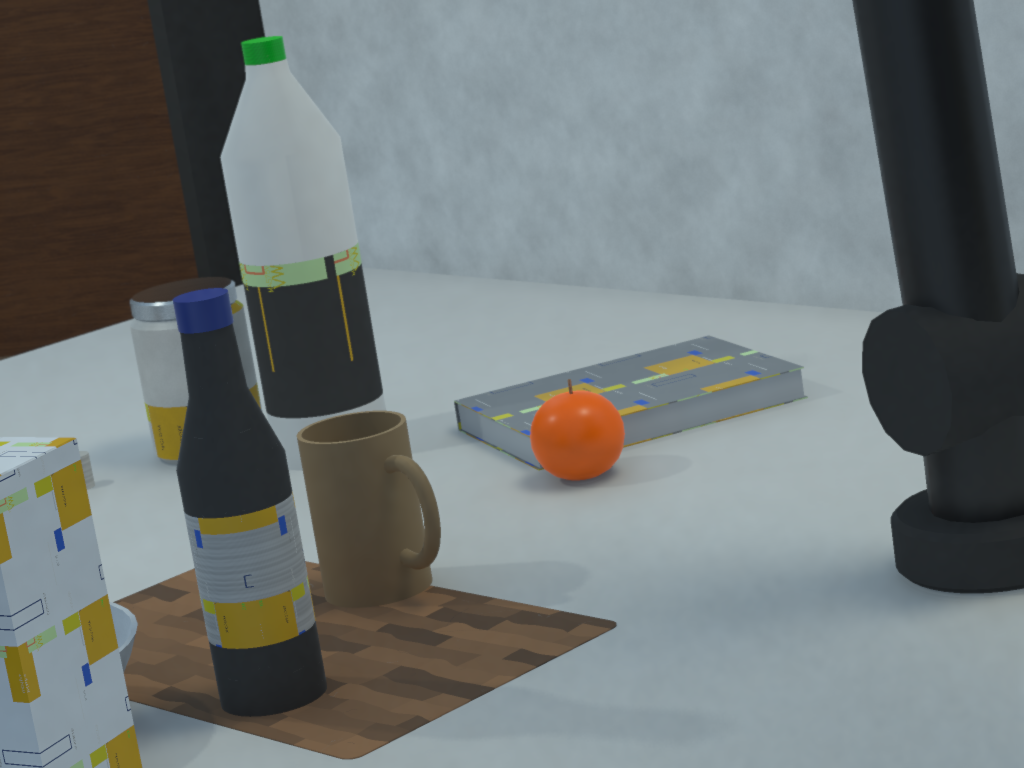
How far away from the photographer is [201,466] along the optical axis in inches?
53.19

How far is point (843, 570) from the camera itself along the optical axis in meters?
1.471

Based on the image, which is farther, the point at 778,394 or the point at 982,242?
the point at 778,394

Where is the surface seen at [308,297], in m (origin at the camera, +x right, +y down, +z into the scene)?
(-0.146, -0.062, 1.816)

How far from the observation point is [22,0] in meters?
5.199

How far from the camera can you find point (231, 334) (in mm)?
1353

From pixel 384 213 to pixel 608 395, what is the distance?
716mm

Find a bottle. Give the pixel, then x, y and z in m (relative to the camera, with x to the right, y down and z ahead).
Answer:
(298, 252), at (-0.153, -0.094, 1.807)

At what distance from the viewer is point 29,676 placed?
3.909ft

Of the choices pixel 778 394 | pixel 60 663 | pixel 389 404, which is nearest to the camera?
pixel 60 663

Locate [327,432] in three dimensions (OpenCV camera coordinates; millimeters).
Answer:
(-114, 30, 1565)

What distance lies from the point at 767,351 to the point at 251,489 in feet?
2.376

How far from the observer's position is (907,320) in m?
1.383

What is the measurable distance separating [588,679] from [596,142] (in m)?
0.959

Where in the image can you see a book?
[642,393]

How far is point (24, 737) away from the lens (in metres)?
1.200

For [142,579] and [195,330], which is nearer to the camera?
[195,330]

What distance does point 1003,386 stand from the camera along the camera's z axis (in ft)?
4.526

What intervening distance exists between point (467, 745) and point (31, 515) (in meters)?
0.262
